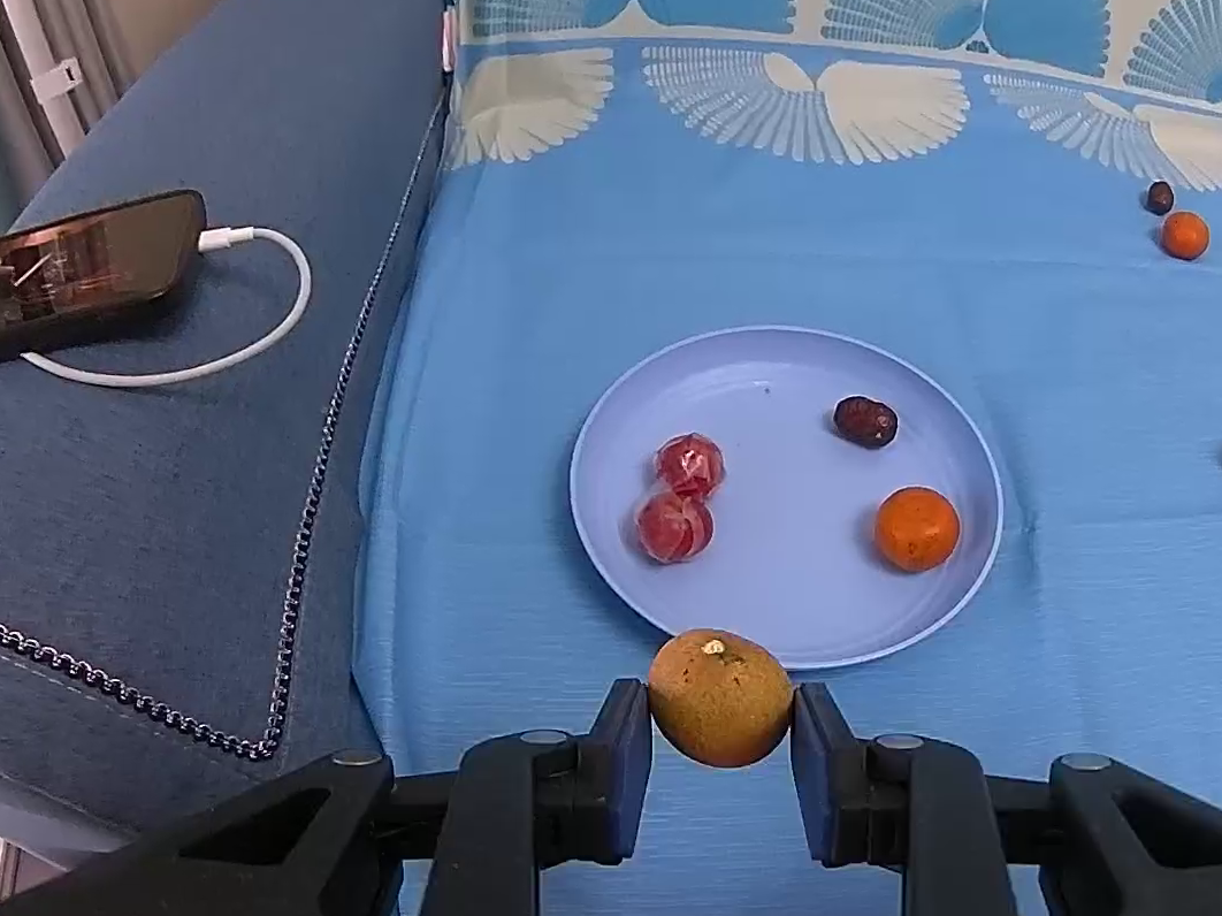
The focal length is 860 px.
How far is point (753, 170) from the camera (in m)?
0.581
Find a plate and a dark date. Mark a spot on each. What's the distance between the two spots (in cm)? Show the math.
Plate: pixel (635, 398), depth ≈ 41.7 cm
Dark date: pixel (865, 421), depth ≈ 41.3 cm
Gap across the image ≈ 11.3 cm
Depth gap = 41.7 - 41.3 = 0.4 cm
Straight-line distance = sqrt(gap across the image^2 + depth gap^2) = sqrt(11.3^2 + 0.4^2) = 11.3 cm
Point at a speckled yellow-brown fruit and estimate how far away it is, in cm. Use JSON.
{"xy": [720, 696], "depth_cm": 14.1}
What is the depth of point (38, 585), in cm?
19.7
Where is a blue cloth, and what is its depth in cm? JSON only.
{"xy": [1153, 369], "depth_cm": 47.0}
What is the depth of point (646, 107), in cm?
62.5
